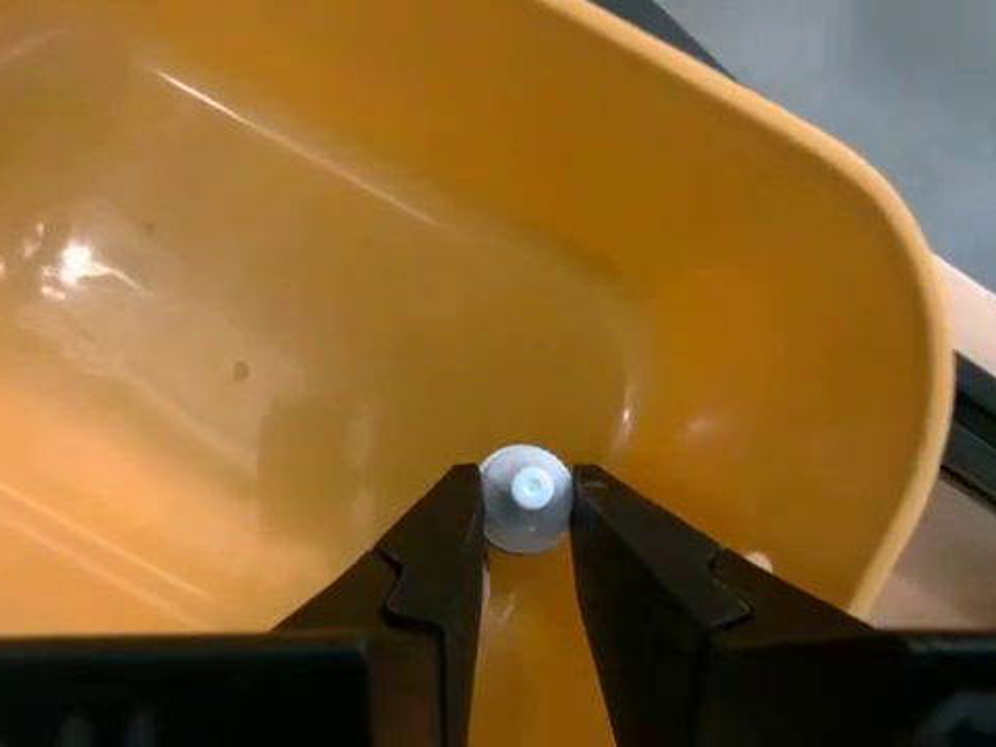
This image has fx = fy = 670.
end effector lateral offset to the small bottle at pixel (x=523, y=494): 0.2 centimeters to the left
